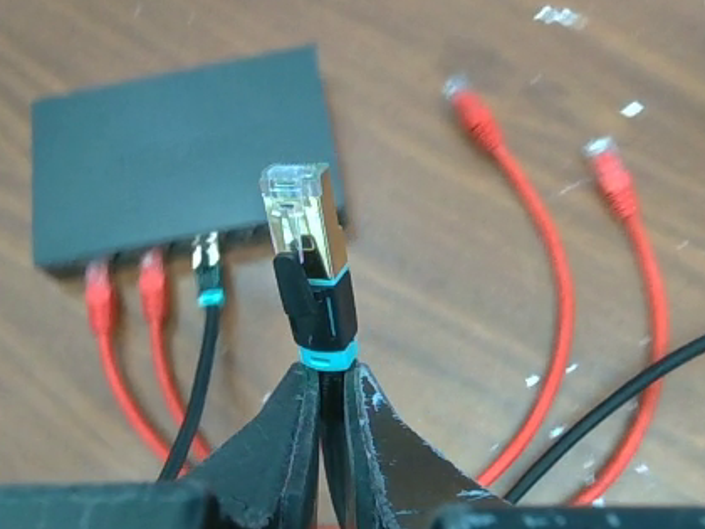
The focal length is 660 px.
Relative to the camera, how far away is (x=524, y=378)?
313mm

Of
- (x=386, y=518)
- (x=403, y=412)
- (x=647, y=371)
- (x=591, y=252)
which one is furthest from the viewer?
(x=591, y=252)

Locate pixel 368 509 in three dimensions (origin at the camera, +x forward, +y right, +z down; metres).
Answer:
(0.076, 0.002, 0.029)

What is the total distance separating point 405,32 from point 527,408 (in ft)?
0.731

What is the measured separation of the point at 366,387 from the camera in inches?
5.10

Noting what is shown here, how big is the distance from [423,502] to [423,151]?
299mm

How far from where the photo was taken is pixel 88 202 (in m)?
0.334

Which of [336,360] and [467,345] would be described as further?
[467,345]

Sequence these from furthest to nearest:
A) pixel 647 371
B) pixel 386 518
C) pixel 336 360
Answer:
pixel 647 371
pixel 336 360
pixel 386 518

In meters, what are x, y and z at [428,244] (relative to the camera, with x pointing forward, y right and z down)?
(0.340, 0.039, -0.010)

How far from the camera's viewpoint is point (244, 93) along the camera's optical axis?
35.1 centimetres

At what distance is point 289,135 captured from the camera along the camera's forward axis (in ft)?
1.115

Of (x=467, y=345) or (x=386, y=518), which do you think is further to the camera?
(x=467, y=345)

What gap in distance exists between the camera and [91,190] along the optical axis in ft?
1.104

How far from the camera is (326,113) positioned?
0.343 metres

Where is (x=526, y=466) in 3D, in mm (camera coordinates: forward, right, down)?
(298, 79, 92)

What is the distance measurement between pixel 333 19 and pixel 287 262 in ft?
1.009

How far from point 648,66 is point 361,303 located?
0.679 ft

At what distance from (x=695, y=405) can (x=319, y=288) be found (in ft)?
0.816

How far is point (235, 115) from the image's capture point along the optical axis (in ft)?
1.138

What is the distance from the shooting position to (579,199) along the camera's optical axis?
344 mm

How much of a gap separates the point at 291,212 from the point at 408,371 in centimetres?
21.0
